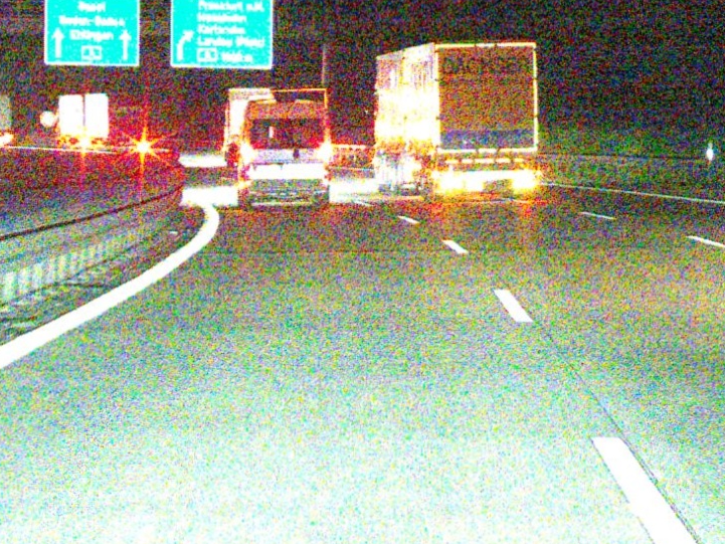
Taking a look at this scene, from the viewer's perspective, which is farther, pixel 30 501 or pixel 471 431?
pixel 471 431

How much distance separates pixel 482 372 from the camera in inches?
916

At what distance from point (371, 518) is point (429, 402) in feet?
20.9

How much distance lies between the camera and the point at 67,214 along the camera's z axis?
32.6 m

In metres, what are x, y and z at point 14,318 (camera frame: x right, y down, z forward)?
(-3.00, 0.39, 29.76)

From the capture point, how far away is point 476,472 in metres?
16.3

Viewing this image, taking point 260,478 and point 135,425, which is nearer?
point 260,478

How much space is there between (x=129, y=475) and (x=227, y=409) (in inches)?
155

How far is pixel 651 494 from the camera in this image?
15349 millimetres

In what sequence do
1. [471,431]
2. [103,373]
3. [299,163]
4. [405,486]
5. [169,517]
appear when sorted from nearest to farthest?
[169,517] → [405,486] → [471,431] → [103,373] → [299,163]

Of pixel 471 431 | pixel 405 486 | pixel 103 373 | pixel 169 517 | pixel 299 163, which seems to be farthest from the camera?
pixel 299 163

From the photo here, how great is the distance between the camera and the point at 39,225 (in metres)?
30.2

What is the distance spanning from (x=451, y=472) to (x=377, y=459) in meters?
0.65

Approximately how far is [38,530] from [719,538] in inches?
106

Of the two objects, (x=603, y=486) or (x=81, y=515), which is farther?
(x=603, y=486)

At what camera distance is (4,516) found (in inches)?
559

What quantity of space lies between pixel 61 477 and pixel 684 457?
3266 mm

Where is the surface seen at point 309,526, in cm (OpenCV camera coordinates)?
(-21, 102, 1398)

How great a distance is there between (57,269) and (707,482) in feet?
61.8

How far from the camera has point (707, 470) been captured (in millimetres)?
16416

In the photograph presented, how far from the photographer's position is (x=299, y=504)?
1492cm

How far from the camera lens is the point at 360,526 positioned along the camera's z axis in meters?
14.0

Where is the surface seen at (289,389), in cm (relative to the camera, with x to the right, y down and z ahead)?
(-46, 74, 2165)
